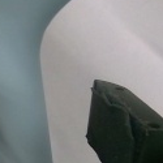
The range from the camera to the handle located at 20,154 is 9.4 cm.
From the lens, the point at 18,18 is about 8.3 cm away.
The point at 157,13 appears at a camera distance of 27.3 cm.
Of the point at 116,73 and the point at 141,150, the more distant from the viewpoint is the point at 116,73.
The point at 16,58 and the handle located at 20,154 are 3.3 cm apart.
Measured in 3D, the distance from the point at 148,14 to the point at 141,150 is 20.8 cm.
